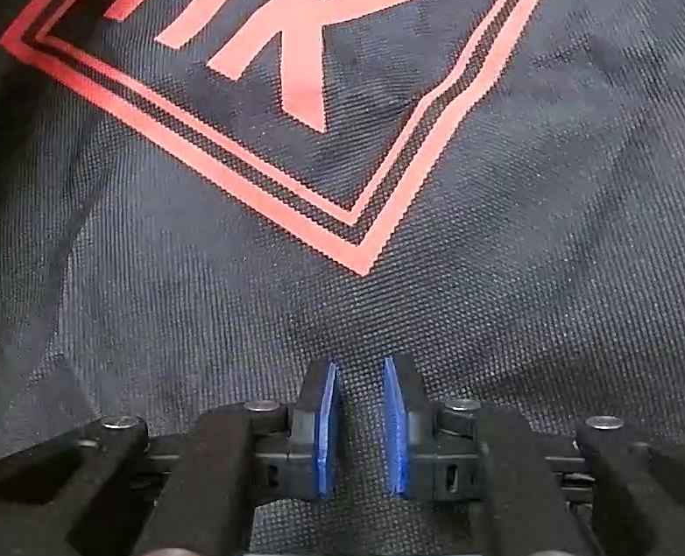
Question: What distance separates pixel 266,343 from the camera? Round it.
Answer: The camera sees pixel 266,343 at a depth of 0.15m.

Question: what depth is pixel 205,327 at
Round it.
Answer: From the lens, pixel 205,327 is about 0.15m away.

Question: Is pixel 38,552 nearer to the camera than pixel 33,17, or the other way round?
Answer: Comparing pixel 33,17 and pixel 38,552, the smaller distance from the camera belongs to pixel 38,552.

